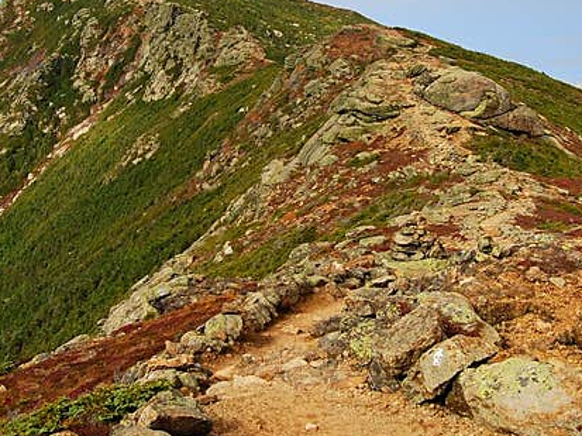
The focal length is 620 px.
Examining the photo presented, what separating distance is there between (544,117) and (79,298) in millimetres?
54580

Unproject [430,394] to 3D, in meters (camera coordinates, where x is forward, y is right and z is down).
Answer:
(17.91, 3.98, 4.92)

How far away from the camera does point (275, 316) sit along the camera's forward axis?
27.1 meters

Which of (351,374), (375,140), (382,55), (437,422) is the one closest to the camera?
(437,422)

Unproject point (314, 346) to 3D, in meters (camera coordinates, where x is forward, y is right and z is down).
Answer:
(23.61, 0.94, 4.70)

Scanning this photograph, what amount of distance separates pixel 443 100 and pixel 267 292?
31067 millimetres

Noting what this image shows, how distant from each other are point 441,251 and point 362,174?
1768 centimetres

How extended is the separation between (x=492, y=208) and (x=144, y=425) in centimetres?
2464

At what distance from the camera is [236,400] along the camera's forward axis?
65.4ft

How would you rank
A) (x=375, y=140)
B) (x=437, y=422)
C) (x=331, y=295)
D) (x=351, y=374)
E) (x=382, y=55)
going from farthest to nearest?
1. (x=382, y=55)
2. (x=375, y=140)
3. (x=331, y=295)
4. (x=351, y=374)
5. (x=437, y=422)

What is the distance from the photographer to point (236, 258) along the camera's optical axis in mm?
45516

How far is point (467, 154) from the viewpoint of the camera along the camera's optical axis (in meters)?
43.6

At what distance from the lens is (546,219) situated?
32.2 meters

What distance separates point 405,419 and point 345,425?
1632 millimetres

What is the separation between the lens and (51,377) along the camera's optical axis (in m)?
27.2

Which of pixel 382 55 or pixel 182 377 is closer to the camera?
pixel 182 377

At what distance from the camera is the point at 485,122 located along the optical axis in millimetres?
49129

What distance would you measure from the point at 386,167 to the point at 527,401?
103 ft

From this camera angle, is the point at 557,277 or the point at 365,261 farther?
the point at 365,261

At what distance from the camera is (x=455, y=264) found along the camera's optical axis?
26.9 m

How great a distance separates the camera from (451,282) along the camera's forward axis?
24180 mm

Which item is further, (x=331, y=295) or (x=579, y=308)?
(x=331, y=295)

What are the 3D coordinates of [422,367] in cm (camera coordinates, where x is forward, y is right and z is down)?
(1854, 389, 433)
